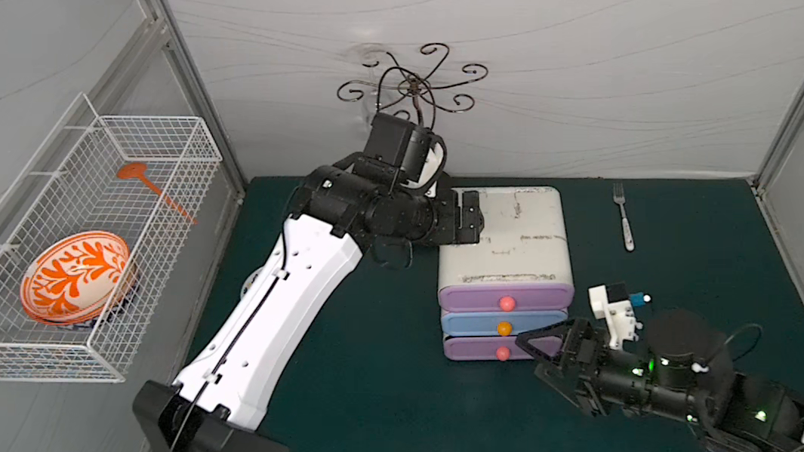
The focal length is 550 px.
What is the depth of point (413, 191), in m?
0.629
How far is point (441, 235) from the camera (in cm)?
66.5
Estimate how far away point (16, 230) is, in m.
0.628
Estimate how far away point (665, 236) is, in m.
1.138
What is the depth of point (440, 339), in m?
0.917
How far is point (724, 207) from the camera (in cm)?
120.3
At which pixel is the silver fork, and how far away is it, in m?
(617, 189), 1.218 m
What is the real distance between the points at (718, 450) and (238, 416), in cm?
42.4
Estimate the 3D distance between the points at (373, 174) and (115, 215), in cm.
42.9
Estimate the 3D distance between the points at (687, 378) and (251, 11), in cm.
88.8
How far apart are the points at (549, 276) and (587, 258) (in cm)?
8.3
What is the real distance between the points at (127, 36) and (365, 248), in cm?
67.6
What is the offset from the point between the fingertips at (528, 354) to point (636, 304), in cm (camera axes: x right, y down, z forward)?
12.6, -6.3, -1.6
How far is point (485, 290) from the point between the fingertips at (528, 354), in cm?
14.8
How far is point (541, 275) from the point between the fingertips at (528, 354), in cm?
15.3
